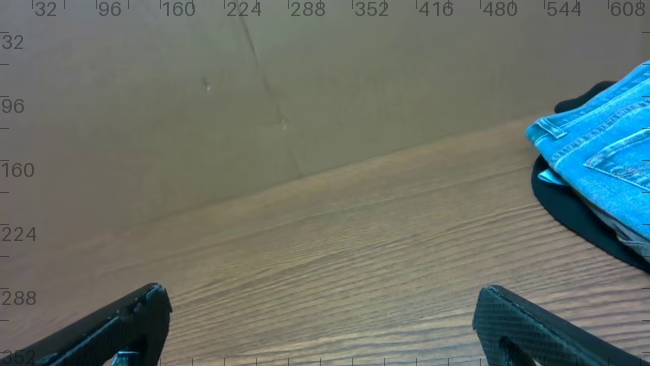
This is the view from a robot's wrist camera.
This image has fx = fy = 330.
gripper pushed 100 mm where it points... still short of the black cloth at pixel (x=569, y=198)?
yes
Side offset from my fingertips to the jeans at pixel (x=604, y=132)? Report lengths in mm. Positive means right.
+303
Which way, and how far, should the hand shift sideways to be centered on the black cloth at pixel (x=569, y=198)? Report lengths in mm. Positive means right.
+263
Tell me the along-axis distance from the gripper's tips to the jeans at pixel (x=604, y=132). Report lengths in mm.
272
